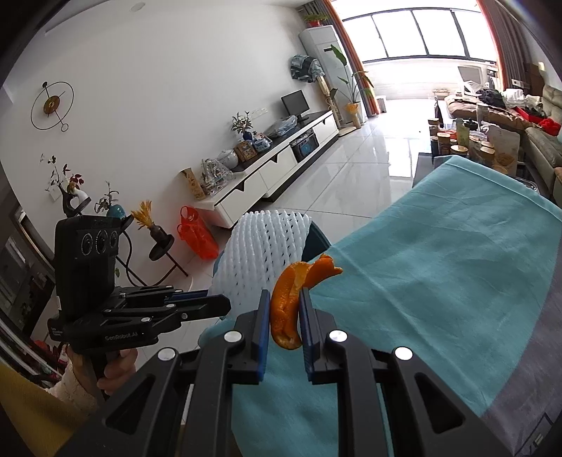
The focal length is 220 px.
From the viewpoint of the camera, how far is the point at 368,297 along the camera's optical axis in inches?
6.53

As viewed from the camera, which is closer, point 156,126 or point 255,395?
point 255,395

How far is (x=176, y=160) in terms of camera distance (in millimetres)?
1473

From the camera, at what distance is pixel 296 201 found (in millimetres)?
1735

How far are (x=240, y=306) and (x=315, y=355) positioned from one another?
12.1cm

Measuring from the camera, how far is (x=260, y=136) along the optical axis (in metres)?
1.942

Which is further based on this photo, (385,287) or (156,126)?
(156,126)

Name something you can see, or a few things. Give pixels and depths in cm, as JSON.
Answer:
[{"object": "orange peel", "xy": [291, 302], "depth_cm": 11.8}]

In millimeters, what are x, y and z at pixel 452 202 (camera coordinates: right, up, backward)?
(197, 48, -190)

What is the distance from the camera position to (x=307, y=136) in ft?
6.683

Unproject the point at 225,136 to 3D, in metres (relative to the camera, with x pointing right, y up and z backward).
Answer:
(-0.526, 0.970, -1.743)

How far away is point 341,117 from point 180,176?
7.715ft

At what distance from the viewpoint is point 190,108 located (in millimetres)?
1441

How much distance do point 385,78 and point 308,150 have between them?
2.919 metres

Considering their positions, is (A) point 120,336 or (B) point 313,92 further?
(B) point 313,92

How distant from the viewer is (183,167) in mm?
1532

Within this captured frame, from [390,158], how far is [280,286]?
6.786ft

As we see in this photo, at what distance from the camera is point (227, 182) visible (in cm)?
163.8
